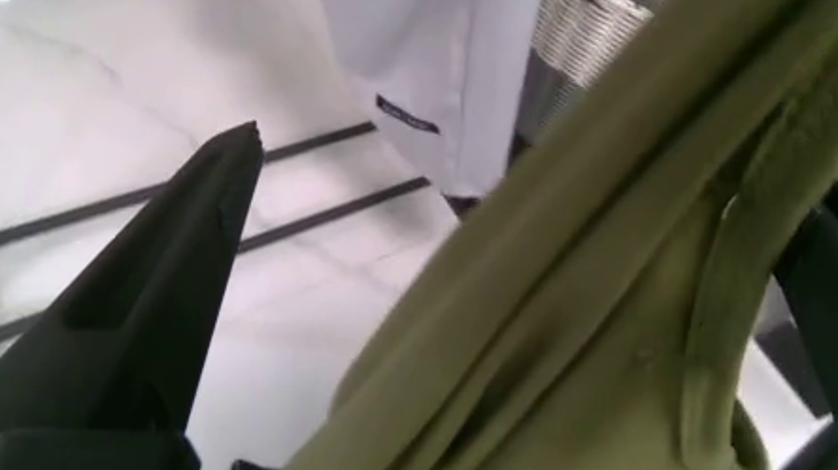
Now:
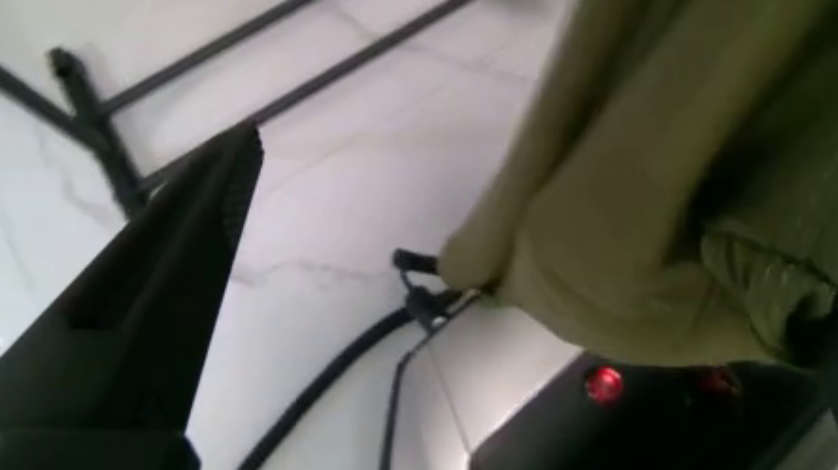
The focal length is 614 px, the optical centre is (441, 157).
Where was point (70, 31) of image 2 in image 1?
out of view
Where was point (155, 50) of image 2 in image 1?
[38, 197]
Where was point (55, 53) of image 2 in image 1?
out of view
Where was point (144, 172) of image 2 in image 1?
out of view
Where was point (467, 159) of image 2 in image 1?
[328, 364]
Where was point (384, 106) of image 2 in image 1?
[258, 297]
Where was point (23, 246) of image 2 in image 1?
out of view
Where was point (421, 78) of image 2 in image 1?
[301, 274]
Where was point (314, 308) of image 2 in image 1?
out of view
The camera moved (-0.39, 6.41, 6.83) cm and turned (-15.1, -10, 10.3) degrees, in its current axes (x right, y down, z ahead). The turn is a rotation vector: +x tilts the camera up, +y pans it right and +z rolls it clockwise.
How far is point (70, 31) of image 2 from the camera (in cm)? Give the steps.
In image 1: out of view, so can't triangulate
Depth by eye ≈ 93.9 cm
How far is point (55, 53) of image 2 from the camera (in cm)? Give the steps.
In image 1: out of view, so can't triangulate
Depth by eye ≈ 88.2 cm
